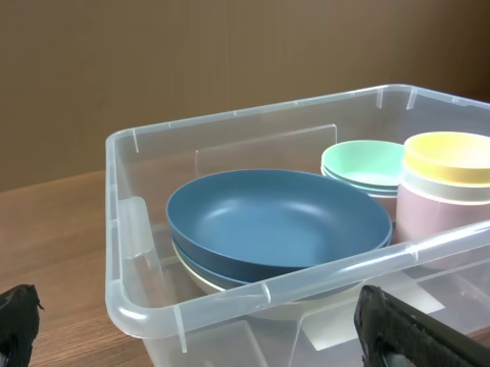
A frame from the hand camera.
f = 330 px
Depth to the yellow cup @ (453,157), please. 273 millimetres
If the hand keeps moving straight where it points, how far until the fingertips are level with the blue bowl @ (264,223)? 243 millimetres
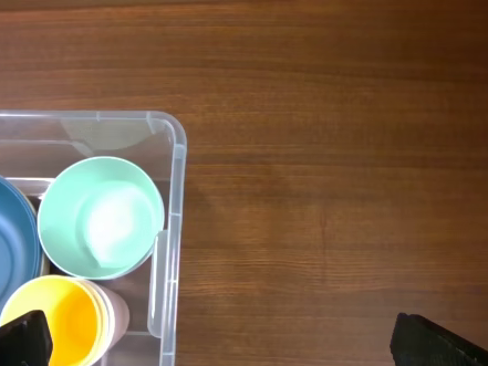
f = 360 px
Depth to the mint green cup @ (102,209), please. 390 millimetres
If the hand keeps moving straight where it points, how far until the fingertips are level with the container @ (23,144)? 257 millimetres
